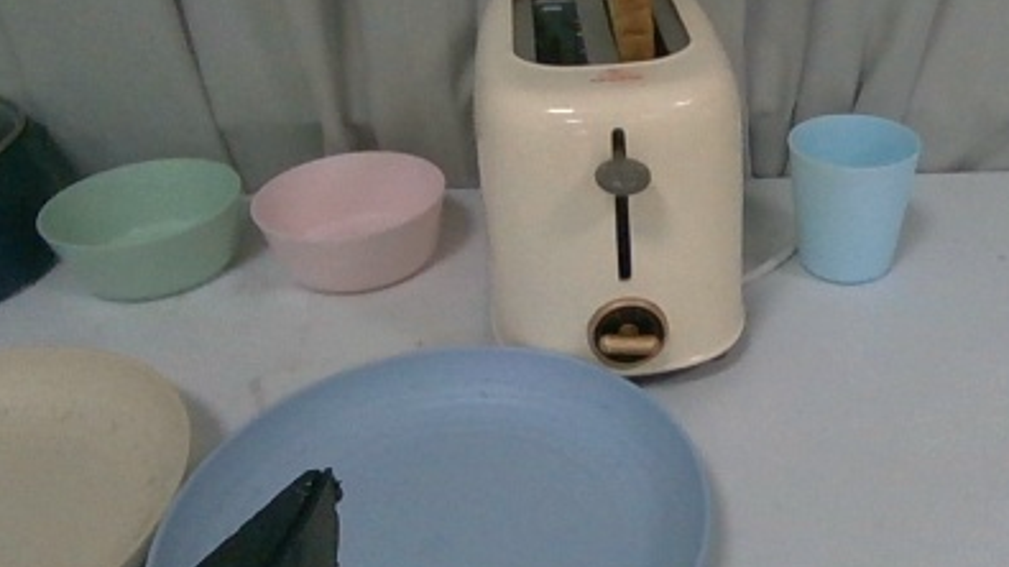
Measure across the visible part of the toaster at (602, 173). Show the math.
True size ~ 12.7 cm
Opposite edges: (481, 173), (742, 173)
Size in pixels = 742 - 481 = 261 px
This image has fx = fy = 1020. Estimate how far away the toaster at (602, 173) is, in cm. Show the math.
Depth = focal length * true size / size in pixels = 1020 * 12.7 / 261 = 49.6 cm
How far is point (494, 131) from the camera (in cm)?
47.8
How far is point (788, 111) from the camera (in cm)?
69.4
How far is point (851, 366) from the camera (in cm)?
54.8
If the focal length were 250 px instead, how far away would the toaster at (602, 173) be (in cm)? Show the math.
Depth = focal length * true size / size in pixels = 250 * 12.7 / 261 = 12.2 cm
